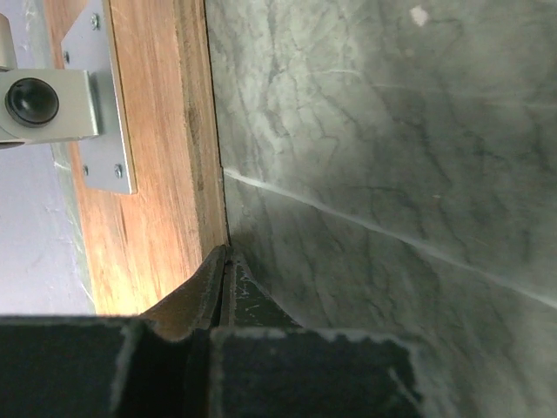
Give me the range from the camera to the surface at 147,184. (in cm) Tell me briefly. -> Looks like 18.0 centimetres.
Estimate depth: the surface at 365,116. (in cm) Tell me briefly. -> About 9.5 centimetres.
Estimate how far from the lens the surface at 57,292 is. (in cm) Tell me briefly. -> Maybe 42.0 centimetres.
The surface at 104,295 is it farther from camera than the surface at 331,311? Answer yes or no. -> yes
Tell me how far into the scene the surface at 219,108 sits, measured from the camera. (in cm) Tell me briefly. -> 14.2 centimetres from the camera.
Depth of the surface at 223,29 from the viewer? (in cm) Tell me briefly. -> Estimated at 13.1 centimetres.
